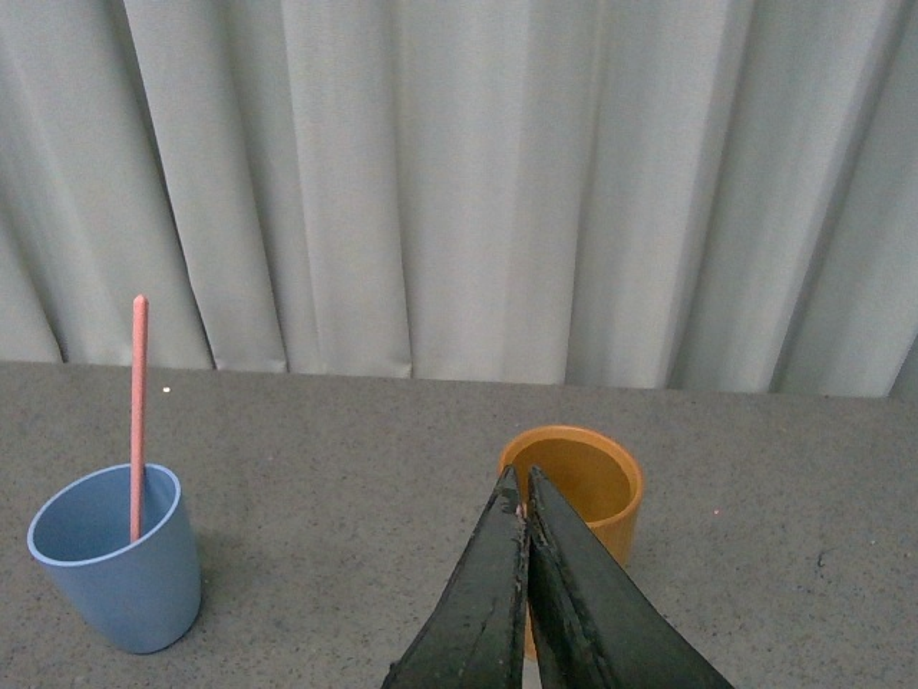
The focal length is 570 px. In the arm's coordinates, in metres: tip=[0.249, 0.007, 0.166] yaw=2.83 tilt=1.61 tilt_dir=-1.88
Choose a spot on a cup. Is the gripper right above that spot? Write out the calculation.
Cup: pixel (135, 592)
Where the gripper would land: below the image
Error right in the image ~ -0.199 m
Error up in the image ~ 0.143 m
Image right, in the arm's axes = (cos(yaw), sin(yaw)) = (cos(2.83), sin(2.83)) = (-0.952, 0.307)
Image up, in the arm's axes = (-sin(yaw), cos(yaw)) = (-0.307, -0.952)
Move = error right * image right + error up * image up = -0.199 * (-0.952, 0.307) + 0.143 * (-0.307, -0.952) = (0.146, -0.197) m
New position = tip + move = (0.249, 0.007) + (0.146, -0.197) = (0.395, -0.190) m
Distance to move = sqrt(0.146**2 + (-0.197)**2) = 0.245 m
Lined up (within 0.02 m)? 0.245 >= 0.02, so no
